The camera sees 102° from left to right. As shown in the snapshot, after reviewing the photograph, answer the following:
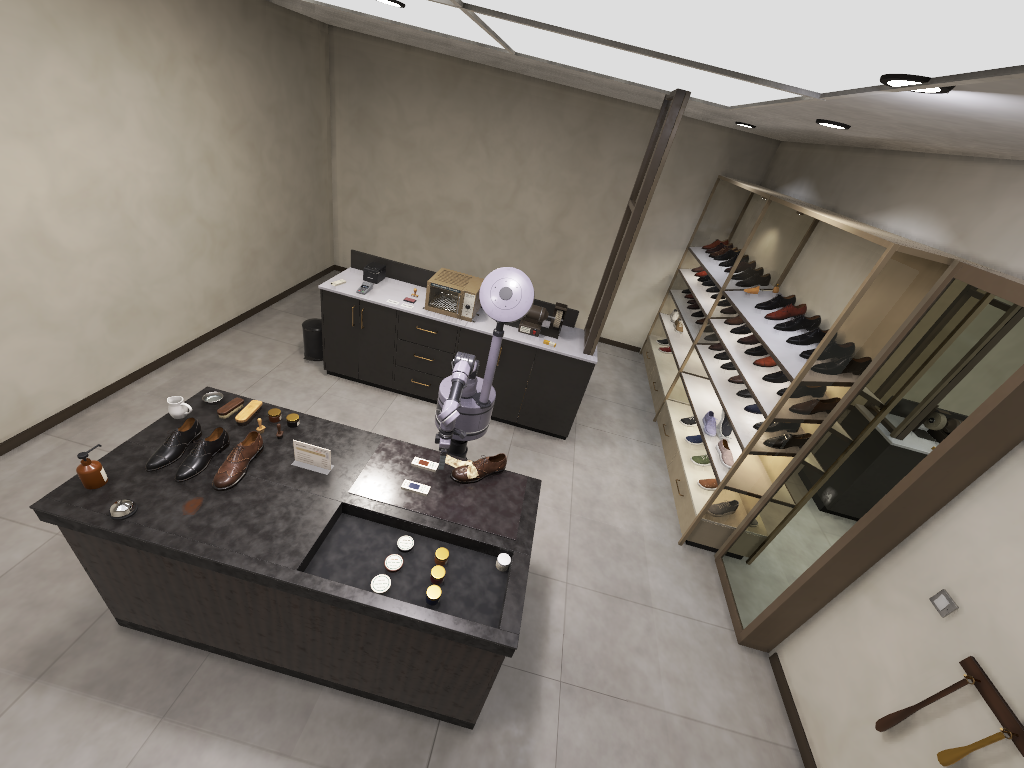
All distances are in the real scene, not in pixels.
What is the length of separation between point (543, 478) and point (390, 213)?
419.4 centimetres

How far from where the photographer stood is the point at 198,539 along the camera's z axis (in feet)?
5.214

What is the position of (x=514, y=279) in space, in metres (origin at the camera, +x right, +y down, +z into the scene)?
(0.012, -0.505, 2.007)

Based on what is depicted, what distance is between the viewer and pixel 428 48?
440.4 cm

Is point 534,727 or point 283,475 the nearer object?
point 283,475

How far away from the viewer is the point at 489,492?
2075 millimetres

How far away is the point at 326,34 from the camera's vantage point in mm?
4651

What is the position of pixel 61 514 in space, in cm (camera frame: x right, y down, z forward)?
(-169.0, 49.0, 155.8)

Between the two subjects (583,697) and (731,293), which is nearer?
(583,697)

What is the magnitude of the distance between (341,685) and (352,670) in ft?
0.699

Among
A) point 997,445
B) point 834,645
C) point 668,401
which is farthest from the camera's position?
point 668,401

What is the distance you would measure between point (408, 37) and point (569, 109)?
6.008ft

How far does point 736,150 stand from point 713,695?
5.112 metres

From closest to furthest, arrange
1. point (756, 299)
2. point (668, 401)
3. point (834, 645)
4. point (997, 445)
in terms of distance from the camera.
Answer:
point (997, 445)
point (834, 645)
point (756, 299)
point (668, 401)

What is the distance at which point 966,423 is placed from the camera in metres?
1.717

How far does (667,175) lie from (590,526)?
408.3cm

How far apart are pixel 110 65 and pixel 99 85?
161 millimetres

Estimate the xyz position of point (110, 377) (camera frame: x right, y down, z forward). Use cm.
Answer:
(-317.6, -5.1, 328.4)

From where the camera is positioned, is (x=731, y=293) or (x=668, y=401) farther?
(x=668, y=401)

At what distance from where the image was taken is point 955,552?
181.2 cm

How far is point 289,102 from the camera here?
4377 mm

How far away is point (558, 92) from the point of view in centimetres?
461.5

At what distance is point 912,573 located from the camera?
196.4cm
